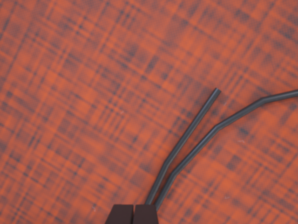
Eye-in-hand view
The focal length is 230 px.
1. At what distance from the camera does pixel (113, 156) appear (cm)?
Roughly 14.9 centimetres.
2. At what distance from the camera does pixel (23, 145) appear (cm)?
Roughly 15.4 centimetres.
3. At what distance from the camera does pixel (295, 200) appear (cm)?
Roughly 14.3 centimetres.
4. At what distance from the camera does pixel (255, 186) appear (cm)?
Roughly 14.4 centimetres.
5. At what distance from the camera does pixel (236, 88) appear (cm)?
Roughly 13.7 centimetres.
6. At what distance from the camera does pixel (230, 156) appear (cm)?
Roughly 14.3 centimetres.
7. Is pixel (159, 185) in excess of 6 centimetres from the lens? Answer yes or no.
Yes.
8. Please compute the straight-line distance between pixel (23, 145) and pixel (255, 186). In cm, please.
Roughly 15.3 centimetres.
